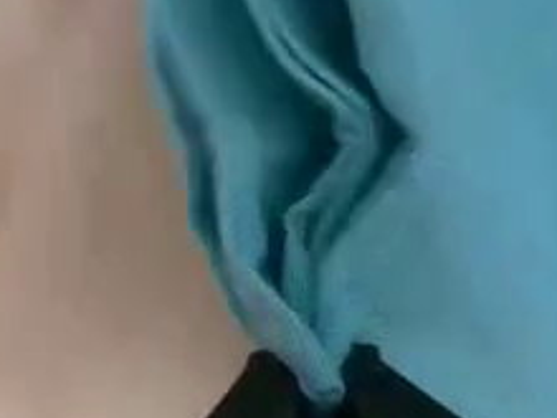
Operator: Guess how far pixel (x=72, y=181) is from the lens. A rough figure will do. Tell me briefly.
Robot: Pixel (x=72, y=181) sits about 16 cm away.
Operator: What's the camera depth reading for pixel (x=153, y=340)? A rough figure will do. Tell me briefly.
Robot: I'd say 16 cm.
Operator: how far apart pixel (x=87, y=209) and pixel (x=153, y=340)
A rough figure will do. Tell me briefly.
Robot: approx 3 cm
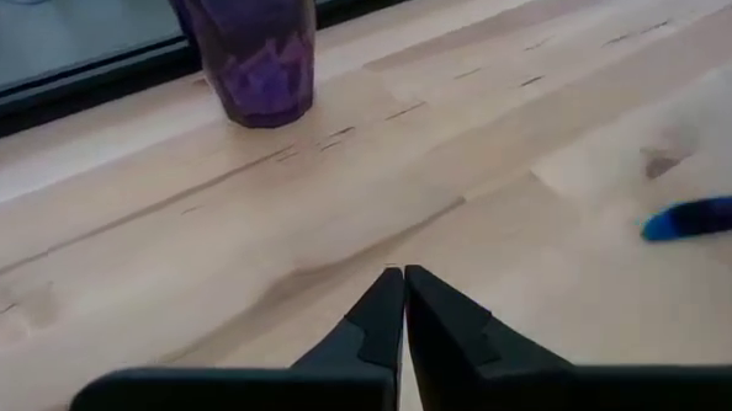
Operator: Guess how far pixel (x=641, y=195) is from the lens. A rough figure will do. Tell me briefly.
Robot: Pixel (x=641, y=195) sits about 23 cm away.
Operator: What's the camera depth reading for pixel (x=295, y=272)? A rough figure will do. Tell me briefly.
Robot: I'd say 20 cm.
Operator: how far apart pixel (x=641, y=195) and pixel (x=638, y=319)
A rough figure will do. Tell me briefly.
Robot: approx 8 cm
